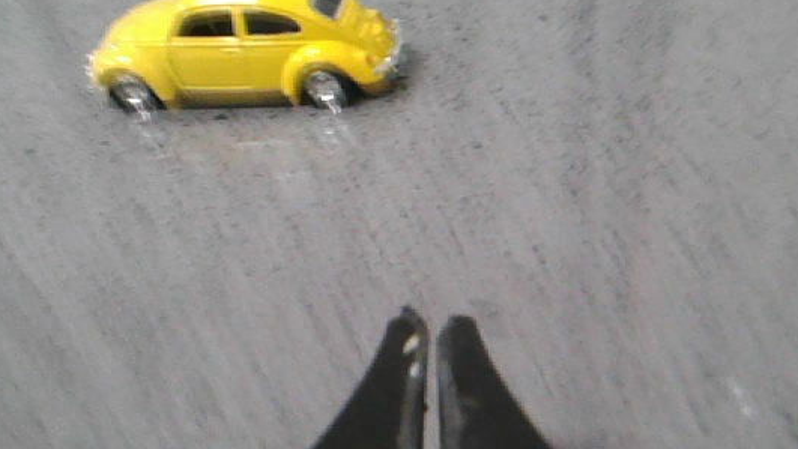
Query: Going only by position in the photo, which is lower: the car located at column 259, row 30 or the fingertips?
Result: the fingertips
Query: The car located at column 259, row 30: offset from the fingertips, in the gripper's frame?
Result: left by 5.7 centimeters, up by 2.6 centimeters and forward by 15.7 centimeters
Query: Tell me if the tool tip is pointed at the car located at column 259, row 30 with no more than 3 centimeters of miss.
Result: no
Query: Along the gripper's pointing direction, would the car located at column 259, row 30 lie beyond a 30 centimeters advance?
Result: no
